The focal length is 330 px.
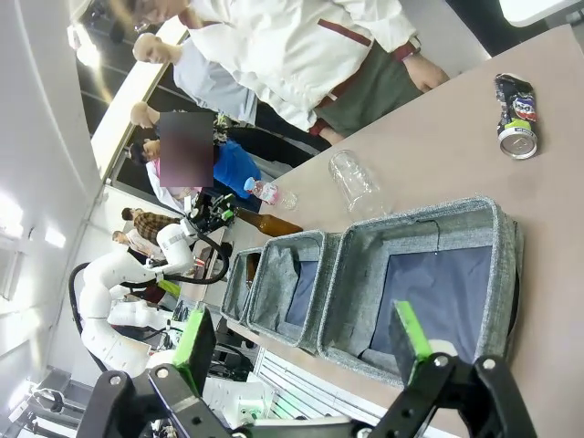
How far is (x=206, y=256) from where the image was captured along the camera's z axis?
2439 mm

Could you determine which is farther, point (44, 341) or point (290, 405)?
point (44, 341)

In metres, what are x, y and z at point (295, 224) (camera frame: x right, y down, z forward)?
(0.008, -0.005, 0.976)

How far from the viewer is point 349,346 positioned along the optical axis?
527 millimetres

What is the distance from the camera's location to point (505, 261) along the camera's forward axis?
0.294 m

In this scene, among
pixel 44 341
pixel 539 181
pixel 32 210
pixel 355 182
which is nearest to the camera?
pixel 539 181

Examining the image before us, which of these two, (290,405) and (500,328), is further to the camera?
(290,405)

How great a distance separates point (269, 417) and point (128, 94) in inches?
231.39

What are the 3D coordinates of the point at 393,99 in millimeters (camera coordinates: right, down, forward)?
(281, -350, 847)

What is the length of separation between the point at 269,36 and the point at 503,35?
1.058 m

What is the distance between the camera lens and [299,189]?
3.396 ft

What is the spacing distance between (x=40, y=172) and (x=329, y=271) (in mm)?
3689

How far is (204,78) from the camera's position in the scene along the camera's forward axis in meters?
1.566

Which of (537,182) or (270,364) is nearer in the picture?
(537,182)

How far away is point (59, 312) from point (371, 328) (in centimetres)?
570.2

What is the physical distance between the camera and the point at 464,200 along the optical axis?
354 millimetres

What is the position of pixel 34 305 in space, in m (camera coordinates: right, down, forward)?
(-3.357, 1.032, 3.279)

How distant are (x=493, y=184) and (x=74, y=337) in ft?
19.332

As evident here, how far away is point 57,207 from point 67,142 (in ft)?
2.875

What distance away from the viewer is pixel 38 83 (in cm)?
219.0

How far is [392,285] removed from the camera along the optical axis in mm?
517

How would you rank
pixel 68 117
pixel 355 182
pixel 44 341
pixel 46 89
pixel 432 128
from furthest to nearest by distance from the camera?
pixel 44 341
pixel 68 117
pixel 46 89
pixel 355 182
pixel 432 128

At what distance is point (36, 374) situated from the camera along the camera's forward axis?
11.336 feet
